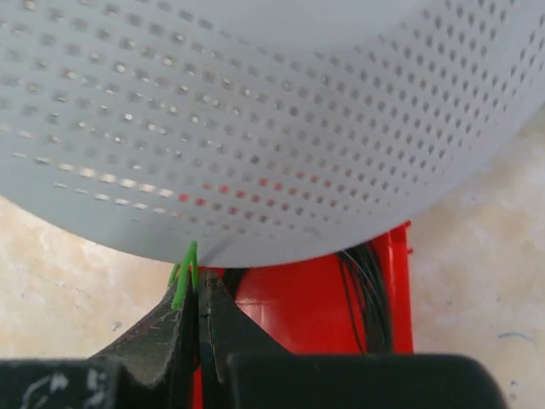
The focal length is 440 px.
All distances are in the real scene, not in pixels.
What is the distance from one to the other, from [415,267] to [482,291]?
1.66 inches

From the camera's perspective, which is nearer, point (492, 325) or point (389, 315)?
point (389, 315)

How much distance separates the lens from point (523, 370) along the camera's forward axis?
0.918 ft

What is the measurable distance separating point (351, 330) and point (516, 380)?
99 mm

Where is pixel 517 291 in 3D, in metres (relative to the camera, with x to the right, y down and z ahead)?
(0.151, 0.054, 0.292)

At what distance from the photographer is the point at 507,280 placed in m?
0.294

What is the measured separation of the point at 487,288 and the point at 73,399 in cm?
30.6

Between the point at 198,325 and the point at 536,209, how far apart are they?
0.909ft

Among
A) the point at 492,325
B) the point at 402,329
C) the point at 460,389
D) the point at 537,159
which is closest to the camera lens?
the point at 460,389

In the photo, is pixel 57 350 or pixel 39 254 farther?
pixel 39 254

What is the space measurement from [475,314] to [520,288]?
1.25 inches

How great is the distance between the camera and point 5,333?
1.011ft

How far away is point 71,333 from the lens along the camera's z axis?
305 mm

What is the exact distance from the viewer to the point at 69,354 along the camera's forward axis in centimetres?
30.1

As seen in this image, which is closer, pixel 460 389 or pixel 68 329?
pixel 460 389

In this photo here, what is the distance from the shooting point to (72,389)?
0.030 m

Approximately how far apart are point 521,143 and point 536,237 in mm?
64

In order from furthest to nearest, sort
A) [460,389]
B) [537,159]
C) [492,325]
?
[537,159], [492,325], [460,389]

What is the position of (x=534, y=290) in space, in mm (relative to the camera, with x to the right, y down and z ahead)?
(160, 53, 291)

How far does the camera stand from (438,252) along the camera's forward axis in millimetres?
301

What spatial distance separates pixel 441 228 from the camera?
30.5cm

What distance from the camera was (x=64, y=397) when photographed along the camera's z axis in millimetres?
29

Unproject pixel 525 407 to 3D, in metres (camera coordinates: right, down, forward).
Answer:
(0.148, 0.120, 0.274)
